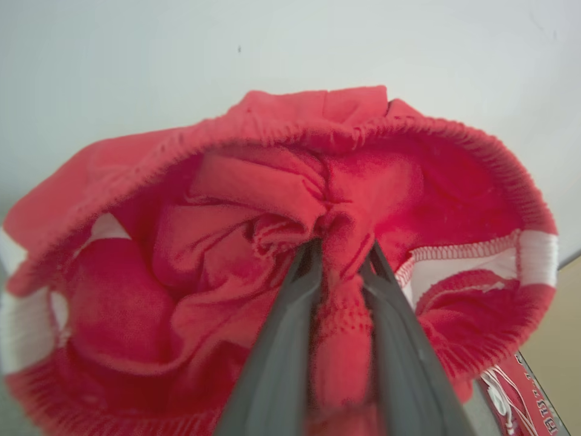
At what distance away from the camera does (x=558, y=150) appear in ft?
2.001

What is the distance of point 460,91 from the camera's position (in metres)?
0.482

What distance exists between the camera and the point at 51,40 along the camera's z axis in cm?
36.4

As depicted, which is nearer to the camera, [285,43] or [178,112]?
[285,43]

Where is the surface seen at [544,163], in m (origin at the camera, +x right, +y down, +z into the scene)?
(0.622, -0.136, 0.634)

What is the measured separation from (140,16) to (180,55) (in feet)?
0.181

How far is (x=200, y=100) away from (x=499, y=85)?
509mm

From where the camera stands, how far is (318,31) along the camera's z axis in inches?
15.67

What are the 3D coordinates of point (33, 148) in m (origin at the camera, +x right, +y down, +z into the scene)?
(-0.359, -0.097, 0.441)

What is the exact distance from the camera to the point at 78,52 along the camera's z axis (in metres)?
0.376

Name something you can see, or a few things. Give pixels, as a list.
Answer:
- red garment [169, 284]

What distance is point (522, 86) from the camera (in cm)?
48.9

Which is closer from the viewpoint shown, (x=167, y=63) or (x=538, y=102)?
(x=167, y=63)

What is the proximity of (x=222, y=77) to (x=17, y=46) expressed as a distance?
0.761ft

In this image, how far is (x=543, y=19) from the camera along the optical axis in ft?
1.354

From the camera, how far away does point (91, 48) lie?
37.6 centimetres

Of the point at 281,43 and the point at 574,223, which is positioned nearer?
the point at 281,43

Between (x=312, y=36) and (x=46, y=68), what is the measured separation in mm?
333
